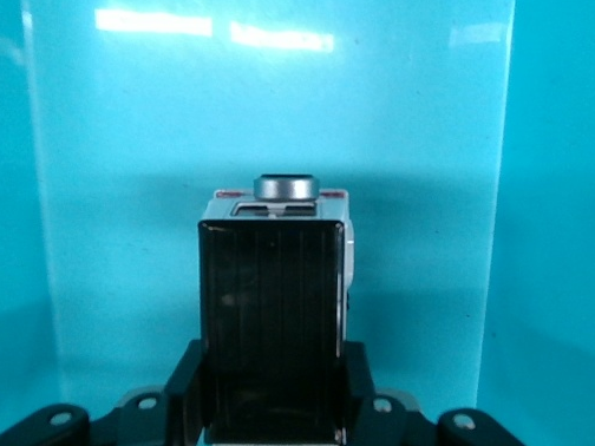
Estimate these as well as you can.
Need depth of the surface at column 272, row 439 from the camera. Round it. Write numbers in words. Answer: Fifteen centimetres.
does the camera sit more than 5 centimetres from the surface at column 74, row 415 Answer: Yes.
Need depth of the surface at column 365, row 424 from the camera. Round it. Write numbers in words. Answer: Eleven centimetres.
What distance is the surface at column 252, row 110 from the camera at? Round it. Write numbers in words. Answer: Twenty-one centimetres.
From where this photo was taken, how far away is the surface at column 296, row 32? Round it. Write numbers in words. Answer: Twenty centimetres.
Judge whether the surface at column 156, row 343 lies more than 60 centimetres away from the camera. Answer: No.
Checking: how far is the surface at column 74, row 415 from the surface at column 168, row 82? Round it. Write numbers in words. Answer: Fourteen centimetres.
